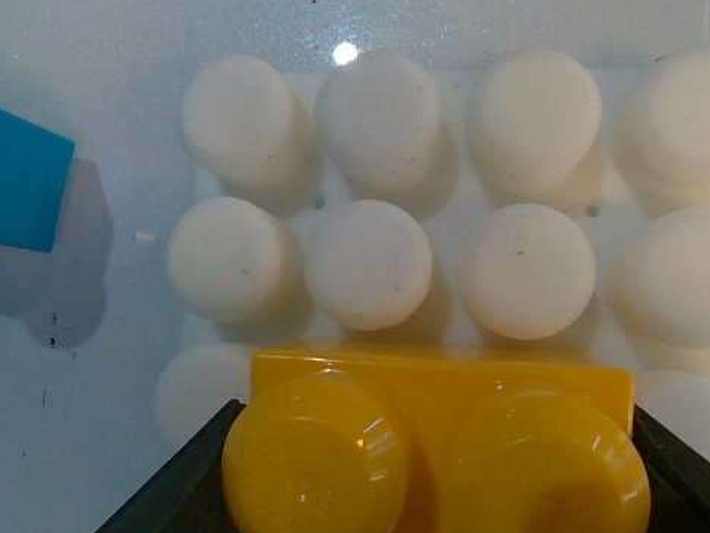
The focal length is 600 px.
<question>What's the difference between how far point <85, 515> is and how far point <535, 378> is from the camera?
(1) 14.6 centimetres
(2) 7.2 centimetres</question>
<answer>(2) 7.2 centimetres</answer>
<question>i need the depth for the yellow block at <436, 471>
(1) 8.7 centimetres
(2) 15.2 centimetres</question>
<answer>(1) 8.7 centimetres</answer>
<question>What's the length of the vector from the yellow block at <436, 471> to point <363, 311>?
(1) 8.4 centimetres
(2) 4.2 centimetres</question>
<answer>(2) 4.2 centimetres</answer>
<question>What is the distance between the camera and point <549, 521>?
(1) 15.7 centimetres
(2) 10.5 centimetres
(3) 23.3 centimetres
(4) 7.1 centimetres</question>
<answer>(4) 7.1 centimetres</answer>
